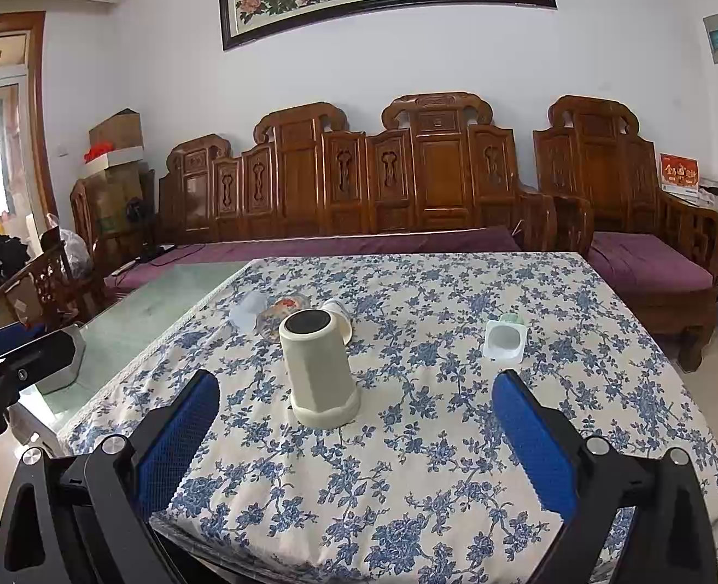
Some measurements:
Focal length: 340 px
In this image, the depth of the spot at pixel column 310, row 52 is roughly 143cm.
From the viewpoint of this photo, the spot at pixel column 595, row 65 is 107cm away.
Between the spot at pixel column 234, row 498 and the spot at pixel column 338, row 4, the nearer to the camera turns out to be the spot at pixel column 234, row 498.
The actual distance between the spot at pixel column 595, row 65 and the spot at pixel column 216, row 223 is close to 228cm.
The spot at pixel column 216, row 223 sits 183cm from the camera.
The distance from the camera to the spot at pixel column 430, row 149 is 145cm.
